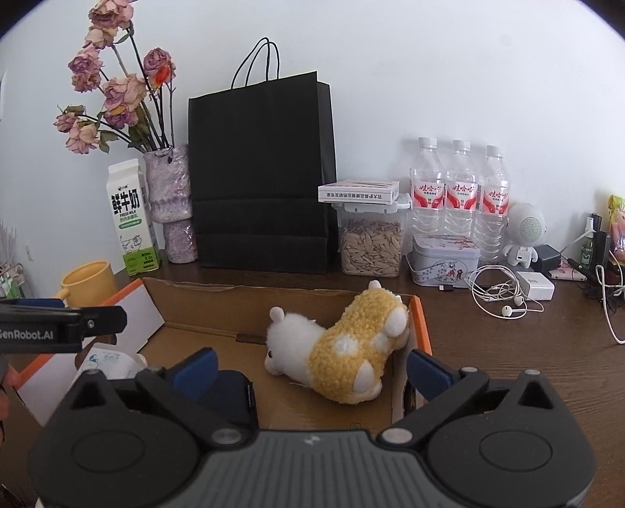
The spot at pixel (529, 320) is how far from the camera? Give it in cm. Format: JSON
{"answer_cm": 31.9}
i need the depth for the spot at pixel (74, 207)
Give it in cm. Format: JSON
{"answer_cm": 73.1}
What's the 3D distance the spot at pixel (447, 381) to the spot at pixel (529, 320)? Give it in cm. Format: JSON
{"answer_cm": 34.2}
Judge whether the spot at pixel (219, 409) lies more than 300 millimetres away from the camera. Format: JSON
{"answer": false}
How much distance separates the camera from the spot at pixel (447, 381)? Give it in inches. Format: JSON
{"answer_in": 3.5}
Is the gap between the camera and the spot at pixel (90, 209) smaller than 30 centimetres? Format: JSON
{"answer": false}
